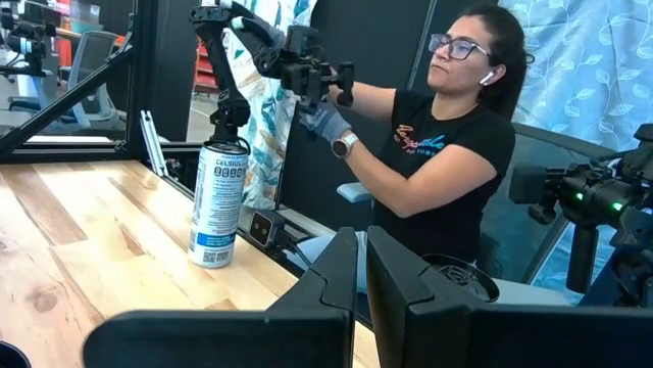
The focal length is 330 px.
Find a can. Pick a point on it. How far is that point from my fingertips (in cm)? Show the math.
Where the fingertips would meet: pixel (359, 245), depth ≈ 11.0 cm
Can: pixel (222, 156), depth ≈ 39.2 cm
Forward = object depth - fingertip depth = 39.2 - 11.0 = 28.2 cm
Right of the fingertips ≈ -13.6 cm
Down from the fingertips ≈ -5.5 cm
Distance = sqrt(forward^2 + right^2 + down^2) = sqrt(28.2^2 + (-13.6)^2 + (-5.5)^2) = 31.8 cm
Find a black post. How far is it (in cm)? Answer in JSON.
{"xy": [146, 62], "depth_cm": 65.3}
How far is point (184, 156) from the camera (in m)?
0.776
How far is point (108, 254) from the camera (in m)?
0.410
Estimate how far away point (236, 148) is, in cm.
41.2
